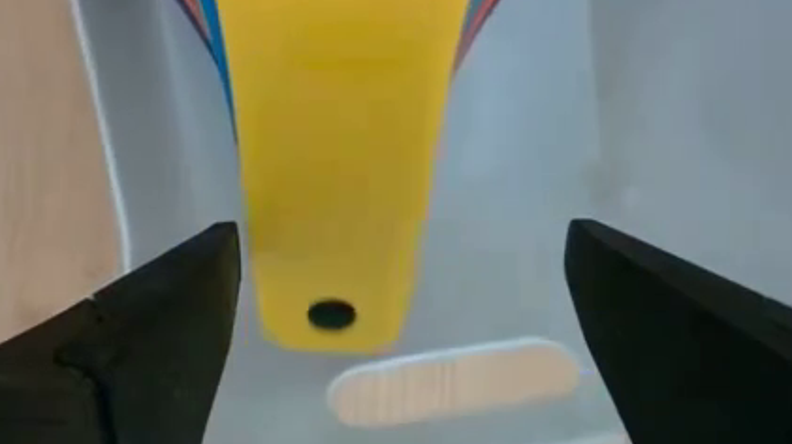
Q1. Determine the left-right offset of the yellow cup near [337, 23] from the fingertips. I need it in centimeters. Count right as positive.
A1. -1.1

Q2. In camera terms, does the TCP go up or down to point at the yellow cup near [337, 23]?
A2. up

